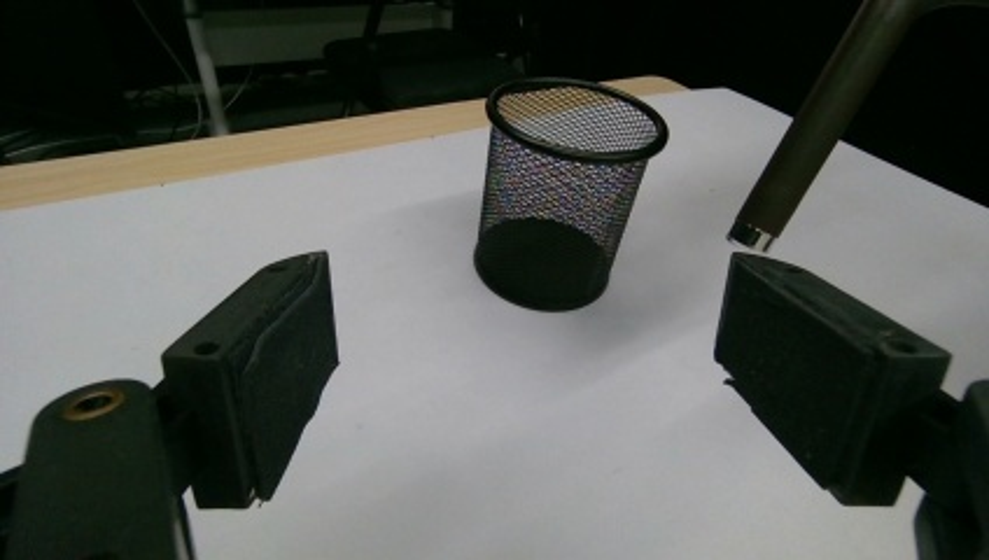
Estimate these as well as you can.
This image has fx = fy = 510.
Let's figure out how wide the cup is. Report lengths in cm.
7.4
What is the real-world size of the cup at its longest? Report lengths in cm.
12.7
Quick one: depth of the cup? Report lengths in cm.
29.6
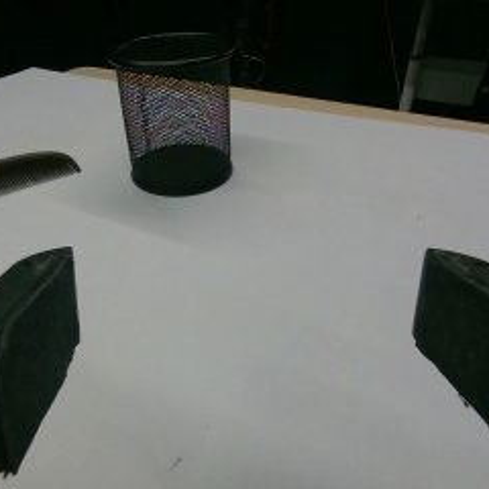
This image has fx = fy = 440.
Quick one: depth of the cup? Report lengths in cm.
27.4
